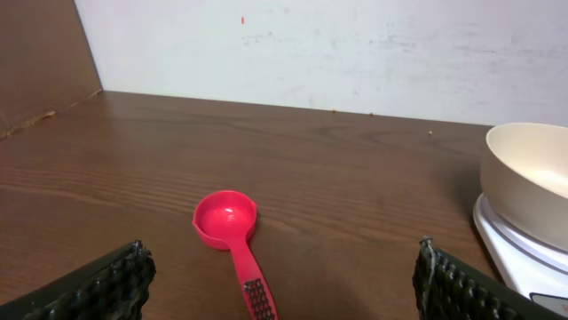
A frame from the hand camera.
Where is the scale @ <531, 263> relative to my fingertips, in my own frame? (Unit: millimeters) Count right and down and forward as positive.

(228, 131, 126)

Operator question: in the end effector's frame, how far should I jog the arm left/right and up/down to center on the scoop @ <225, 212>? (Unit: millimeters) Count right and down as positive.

(-68, 122)

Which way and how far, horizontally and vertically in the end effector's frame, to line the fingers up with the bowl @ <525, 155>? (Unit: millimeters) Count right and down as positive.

(289, 73)

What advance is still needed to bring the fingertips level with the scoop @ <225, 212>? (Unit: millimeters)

195

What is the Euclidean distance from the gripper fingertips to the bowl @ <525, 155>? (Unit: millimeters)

383

